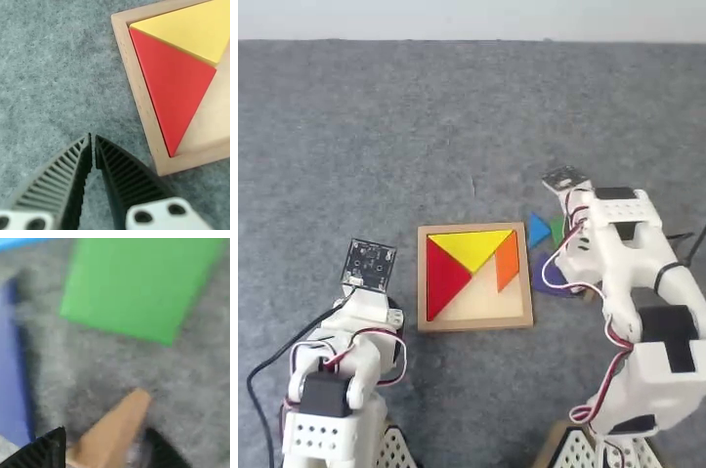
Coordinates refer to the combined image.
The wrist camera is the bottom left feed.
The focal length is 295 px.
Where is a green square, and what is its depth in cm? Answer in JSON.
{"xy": [140, 282], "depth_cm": 7.5}
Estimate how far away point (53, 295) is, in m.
0.088
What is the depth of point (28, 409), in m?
0.105
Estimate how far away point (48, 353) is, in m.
0.099
